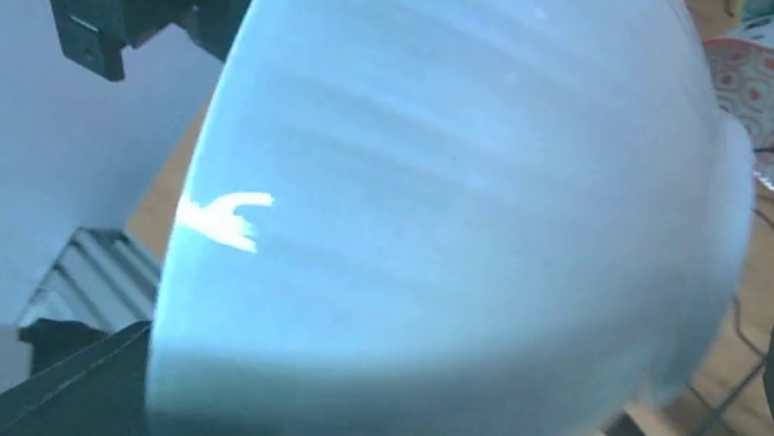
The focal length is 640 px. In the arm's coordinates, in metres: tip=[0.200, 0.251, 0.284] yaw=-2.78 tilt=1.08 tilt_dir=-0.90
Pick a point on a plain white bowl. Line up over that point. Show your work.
Plain white bowl: at (465, 218)
Spot straight below the gripper: (477, 358)
Error right in the image ~ 0.017 m
Error up in the image ~ 0.006 m
Image right, in the arm's axes = (cos(yaw), sin(yaw)) = (cos(-2.78), sin(-2.78)) = (-0.935, -0.354)
Image up, in the arm's axes = (-sin(yaw), cos(yaw)) = (0.354, -0.935)
Move = error right * image right + error up * image up = 0.017 * (-0.935, -0.354) + 0.006 * (0.354, -0.935) = (-0.014, -0.012) m
Goal = tip + move = (0.200, 0.251) + (-0.014, -0.012) = (0.186, 0.239) m
Distance to move = sqrt((-0.014)**2 + (-0.012)**2) = 0.018 m
Lined up already (within 0.02 m)? 0.018 < 0.02, so yes
